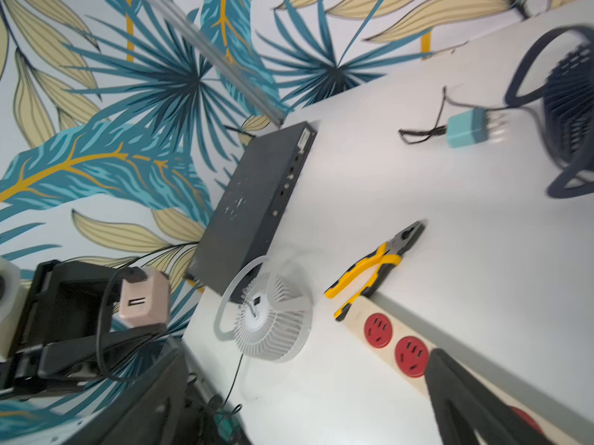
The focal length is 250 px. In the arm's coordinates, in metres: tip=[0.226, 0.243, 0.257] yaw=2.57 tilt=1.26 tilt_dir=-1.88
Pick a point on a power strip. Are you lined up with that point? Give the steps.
Power strip: at (396, 343)
Going straight down, the gripper lands at: (467, 413)
Offset right in the image ≈ -0.044 m
Offset up in the image ≈ 0.060 m
Image right, in the arm's axes = (cos(yaw), sin(yaw)) = (cos(2.57), sin(2.57)) = (-0.841, 0.541)
Image up, in the arm's axes = (-sin(yaw), cos(yaw)) = (-0.541, -0.841)
Move = offset right × image right + offset up × image up = -0.044 × (-0.841, 0.541) + 0.060 × (-0.541, -0.841) = (0.005, -0.074) m
New position = tip + move = (0.226, 0.243) + (0.005, -0.074) = (0.231, 0.169) m
Length of the move = √(0.005² + (-0.074)²) = 0.074 m
Lined up (within 0.02 m)? 0.074 ≥ 0.02, so no
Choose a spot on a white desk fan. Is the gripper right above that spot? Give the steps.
White desk fan: at (272, 325)
Going straight down, the gripper lands at: (467, 413)
Offset right in the image ≈ -0.216 m
Offset up in the image ≈ 0.106 m
Image right, in the arm's axes = (cos(yaw), sin(yaw)) = (cos(2.57), sin(2.57)) = (-0.841, 0.541)
Image up, in the arm's axes = (-sin(yaw), cos(yaw)) = (-0.541, -0.841)
Move = offset right × image right + offset up × image up = -0.216 × (-0.841, 0.541) + 0.106 × (-0.541, -0.841) = (0.124, -0.206) m
New position = tip + move = (0.226, 0.243) + (0.124, -0.206) = (0.350, 0.037) m
Length of the move = √(0.124² + (-0.206)²) = 0.240 m
Lined up (within 0.02 m)? 0.240 ≥ 0.02, so no
